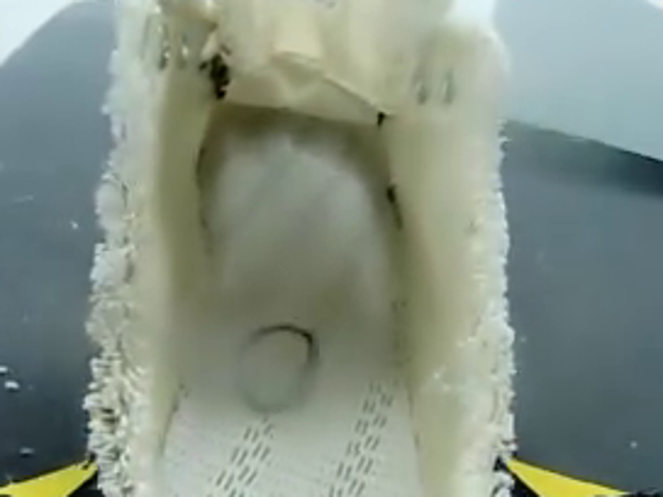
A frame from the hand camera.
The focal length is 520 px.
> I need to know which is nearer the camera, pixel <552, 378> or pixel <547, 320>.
pixel <552, 378>
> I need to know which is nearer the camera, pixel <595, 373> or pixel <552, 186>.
pixel <595, 373>
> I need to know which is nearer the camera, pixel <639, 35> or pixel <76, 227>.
pixel <76, 227>
